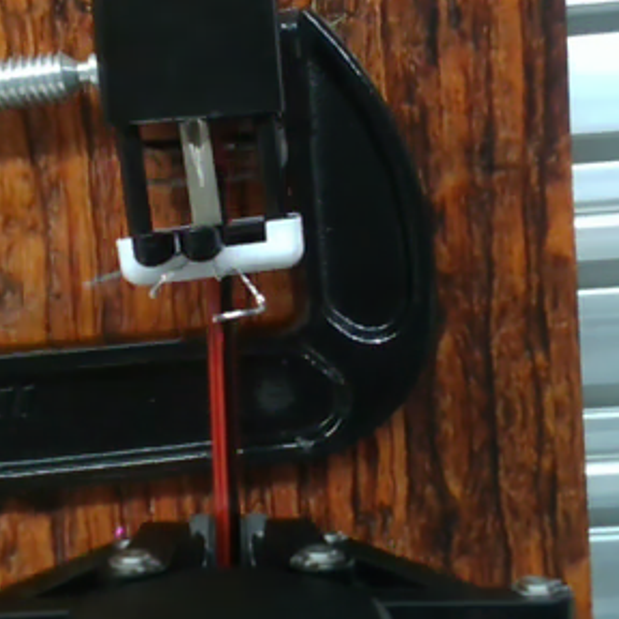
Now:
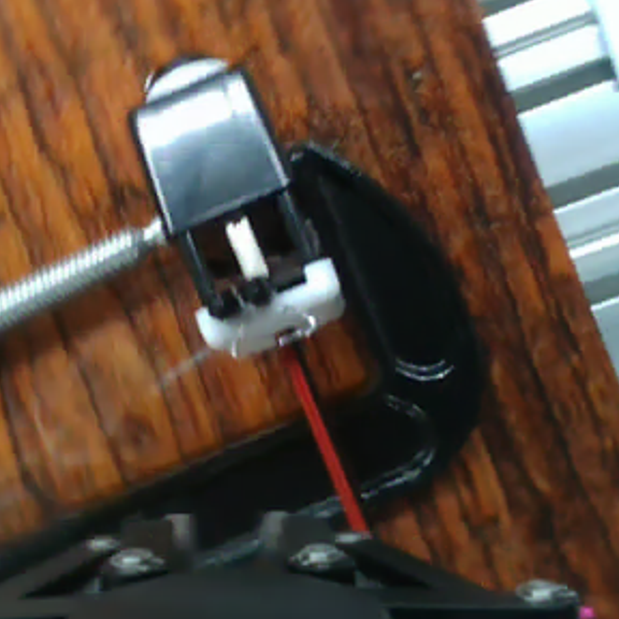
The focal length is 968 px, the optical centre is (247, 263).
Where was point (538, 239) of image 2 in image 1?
[543, 205]
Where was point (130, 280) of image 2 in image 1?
[45, 112]
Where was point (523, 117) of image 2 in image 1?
[573, 46]
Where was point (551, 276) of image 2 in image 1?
[544, 252]
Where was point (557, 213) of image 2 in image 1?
[574, 178]
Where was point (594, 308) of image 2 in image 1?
[579, 298]
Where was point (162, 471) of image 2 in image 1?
[18, 347]
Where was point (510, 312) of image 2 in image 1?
[482, 278]
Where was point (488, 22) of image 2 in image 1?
out of view
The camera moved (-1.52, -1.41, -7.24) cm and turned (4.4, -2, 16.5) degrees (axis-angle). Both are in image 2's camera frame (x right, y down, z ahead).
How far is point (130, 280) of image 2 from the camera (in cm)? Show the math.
In image 1: (45, 112)
Lens distortion: small
Without the rotation = (45, 112) rotated by (-4.4, 2, -16.5) degrees = (57, 245)
Shift in x = 57 − 130 = -73 px
Pixels from centre = 57 − 247 = -190 px
Depth = (focal length × move right − pixels from centre × move ahead) / shift = (968 × (-1.52) − (-190) × (-7.24)) / (-73) = (-1471.36 − 1375.6) / (-73) = -2846.96 / (-73) = 39.0 cm
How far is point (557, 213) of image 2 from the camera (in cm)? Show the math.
In image 1: (574, 178)
Lens distortion: small
Without the rotation = (574, 178) rotated by (-4.4, 2, -16.5) degrees = (582, 156)
Shift in y = 156 − 213 = -57 px
Pixels from centre = 156 − 263 = -107 px
Depth = (focal length × move down − pixels from centre × move ahead) / shift = (968 × (-1.41) − (-107) × (-7.24)) / (-57) = (-1364.88 − 774.68) / (-57) = -2139.56 / (-57) = 37.5 cm
